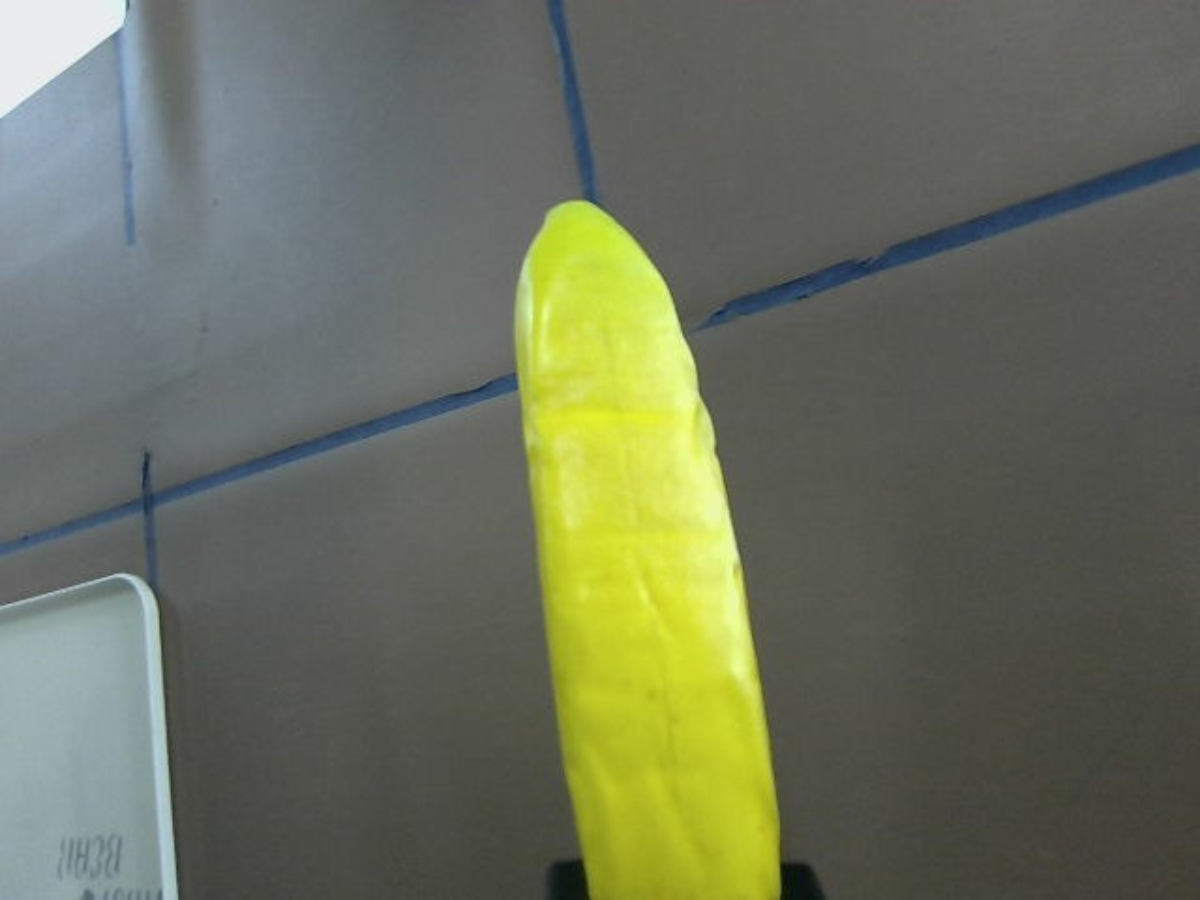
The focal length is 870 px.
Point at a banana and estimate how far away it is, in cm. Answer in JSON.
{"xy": [664, 741], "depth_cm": 12.8}
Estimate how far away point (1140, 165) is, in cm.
32.5
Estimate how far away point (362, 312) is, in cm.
51.0
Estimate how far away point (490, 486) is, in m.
0.46
